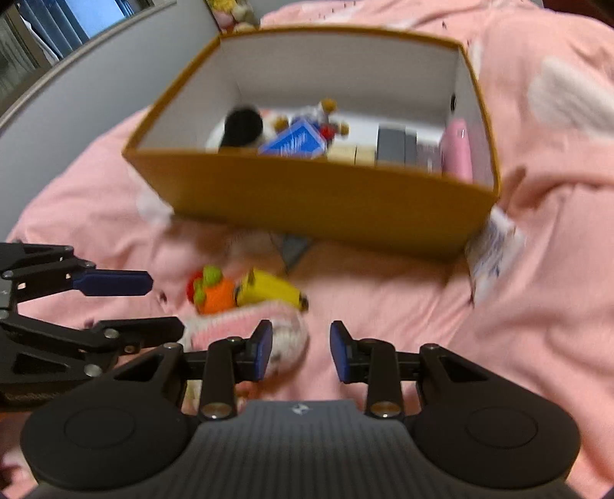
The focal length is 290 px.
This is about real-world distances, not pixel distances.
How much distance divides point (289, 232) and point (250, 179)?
8.3cm

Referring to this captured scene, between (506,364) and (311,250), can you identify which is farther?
(311,250)

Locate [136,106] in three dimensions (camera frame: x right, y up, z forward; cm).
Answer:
(-87.3, 80.0, 115.7)

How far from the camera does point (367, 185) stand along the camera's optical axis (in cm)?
17.5

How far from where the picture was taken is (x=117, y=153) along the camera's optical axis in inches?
11.74

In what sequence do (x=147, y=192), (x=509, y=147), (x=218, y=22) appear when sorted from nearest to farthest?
(x=509, y=147)
(x=147, y=192)
(x=218, y=22)

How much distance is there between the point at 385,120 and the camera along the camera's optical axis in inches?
12.51

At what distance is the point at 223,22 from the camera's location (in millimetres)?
1379

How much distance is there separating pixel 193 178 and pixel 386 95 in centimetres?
25.9

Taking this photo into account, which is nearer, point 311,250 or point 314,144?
point 314,144

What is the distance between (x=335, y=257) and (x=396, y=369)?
0.19 meters

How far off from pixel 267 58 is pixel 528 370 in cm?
39.5

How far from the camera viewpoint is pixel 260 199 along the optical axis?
0.23 m

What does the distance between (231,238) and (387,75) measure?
0.869 ft

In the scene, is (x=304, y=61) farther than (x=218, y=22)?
No

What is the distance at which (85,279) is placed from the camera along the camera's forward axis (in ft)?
0.47

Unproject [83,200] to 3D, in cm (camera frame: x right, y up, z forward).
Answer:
(-25.2, 6.8, 25.2)

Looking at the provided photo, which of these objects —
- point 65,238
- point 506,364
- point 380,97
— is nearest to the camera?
point 506,364

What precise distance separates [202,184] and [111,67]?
1.43 metres

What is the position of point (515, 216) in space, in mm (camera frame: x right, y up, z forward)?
(156, 32, 169)

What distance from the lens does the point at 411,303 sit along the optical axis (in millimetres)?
215

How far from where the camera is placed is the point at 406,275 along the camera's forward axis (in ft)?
0.76

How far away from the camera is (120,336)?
0.12m
